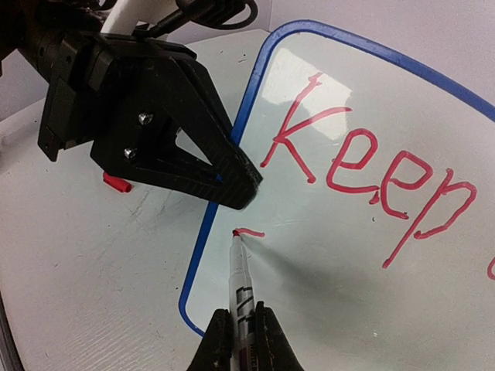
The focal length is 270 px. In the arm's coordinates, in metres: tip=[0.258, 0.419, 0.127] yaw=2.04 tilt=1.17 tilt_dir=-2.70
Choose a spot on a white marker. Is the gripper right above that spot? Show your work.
White marker: at (240, 282)
Where the gripper would land: (247, 320)
Error right in the image ≈ -0.003 m
Error up in the image ≈ 0.015 m
Image right, in the arm's axes = (cos(yaw), sin(yaw)) = (cos(2.04), sin(2.04)) = (-0.452, 0.892)
Image up, in the arm's axes = (-sin(yaw), cos(yaw)) = (-0.892, -0.452)
Move = error right · image right + error up · image up = -0.003 · (-0.452, 0.892) + 0.015 · (-0.892, -0.452) = (-0.012, -0.009) m
New position = tip + move = (0.258, 0.419) + (-0.012, -0.009) = (0.246, 0.410) m
Distance to move = √((-0.012)² + (-0.009)²) = 0.015 m
Lined up (within 0.02 m)? 0.015 < 0.02, so yes
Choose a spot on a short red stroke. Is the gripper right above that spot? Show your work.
Short red stroke: at (254, 233)
Where the gripper would land: (247, 320)
Error right in the image ≈ 0.005 m
Error up in the image ≈ 0.047 m
Image right, in the arm's axes = (cos(yaw), sin(yaw)) = (cos(2.04), sin(2.04)) = (-0.452, 0.892)
Image up, in the arm's axes = (-sin(yaw), cos(yaw)) = (-0.892, -0.452)
Move = error right · image right + error up · image up = 0.005 · (-0.452, 0.892) + 0.047 · (-0.892, -0.452) = (-0.044, -0.017) m
New position = tip + move = (0.258, 0.419) + (-0.044, -0.017) = (0.214, 0.402) m
Distance to move = √((-0.044)² + (-0.017)²) = 0.047 m
Lined up (within 0.02 m)? 0.047 ≥ 0.02, so no
